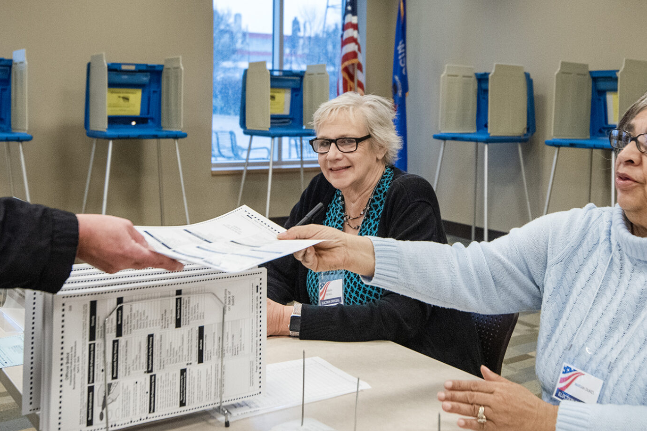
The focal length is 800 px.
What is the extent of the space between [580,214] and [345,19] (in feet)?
17.8

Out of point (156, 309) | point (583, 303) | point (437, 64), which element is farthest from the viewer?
point (437, 64)

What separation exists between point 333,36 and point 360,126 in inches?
235

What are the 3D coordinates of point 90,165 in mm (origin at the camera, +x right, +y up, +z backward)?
(-1786, 384, -6028)

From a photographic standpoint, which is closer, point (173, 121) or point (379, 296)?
point (379, 296)

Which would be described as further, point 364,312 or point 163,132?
point 163,132

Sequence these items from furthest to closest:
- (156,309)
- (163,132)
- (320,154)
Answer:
(163,132) → (320,154) → (156,309)

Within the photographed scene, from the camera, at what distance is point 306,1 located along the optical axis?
7.81 m

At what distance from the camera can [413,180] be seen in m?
2.15

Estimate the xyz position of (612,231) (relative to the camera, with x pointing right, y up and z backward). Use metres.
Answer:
(0.54, -0.03, -1.52)

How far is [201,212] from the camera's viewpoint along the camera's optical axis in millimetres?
7060

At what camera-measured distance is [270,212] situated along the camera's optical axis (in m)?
7.30

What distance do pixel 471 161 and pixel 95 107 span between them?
3.29 meters

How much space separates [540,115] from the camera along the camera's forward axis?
6483 mm

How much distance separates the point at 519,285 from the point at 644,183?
339 millimetres

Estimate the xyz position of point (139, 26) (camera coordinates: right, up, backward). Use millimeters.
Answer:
(-1542, 1583, -6537)

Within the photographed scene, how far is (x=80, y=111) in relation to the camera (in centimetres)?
632

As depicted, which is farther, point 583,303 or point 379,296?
point 379,296

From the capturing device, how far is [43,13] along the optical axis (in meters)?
6.04

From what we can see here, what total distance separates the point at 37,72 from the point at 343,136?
14.8 ft

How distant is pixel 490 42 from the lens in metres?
6.90

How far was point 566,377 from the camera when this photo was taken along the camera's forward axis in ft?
4.80

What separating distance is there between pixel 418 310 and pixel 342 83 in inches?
197
